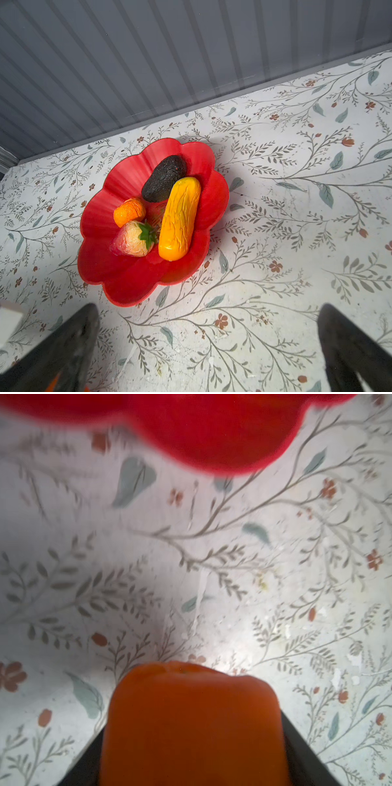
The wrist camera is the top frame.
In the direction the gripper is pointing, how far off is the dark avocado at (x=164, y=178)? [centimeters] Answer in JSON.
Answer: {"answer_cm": 26.2}
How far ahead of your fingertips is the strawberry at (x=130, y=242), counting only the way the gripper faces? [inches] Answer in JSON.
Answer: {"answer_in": 7.3}
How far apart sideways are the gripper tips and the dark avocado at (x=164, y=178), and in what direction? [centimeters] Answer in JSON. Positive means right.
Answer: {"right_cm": -6.6}
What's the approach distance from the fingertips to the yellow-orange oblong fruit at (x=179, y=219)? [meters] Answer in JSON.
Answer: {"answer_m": 0.198}
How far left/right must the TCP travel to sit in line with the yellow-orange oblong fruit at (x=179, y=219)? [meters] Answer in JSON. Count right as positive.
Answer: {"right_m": -0.038}
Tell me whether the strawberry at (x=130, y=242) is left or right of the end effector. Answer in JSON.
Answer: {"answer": "left"}
